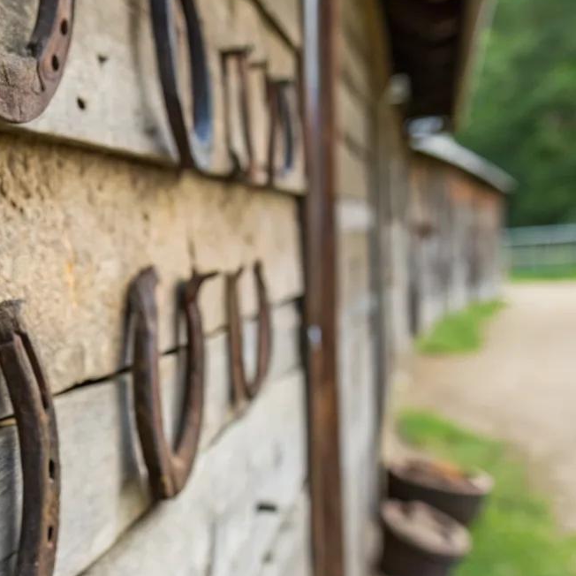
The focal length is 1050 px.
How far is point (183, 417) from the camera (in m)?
1.118
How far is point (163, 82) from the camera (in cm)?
107.9
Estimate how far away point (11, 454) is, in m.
0.932
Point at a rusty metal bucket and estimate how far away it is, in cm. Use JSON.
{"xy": [441, 488], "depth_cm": 336.8}
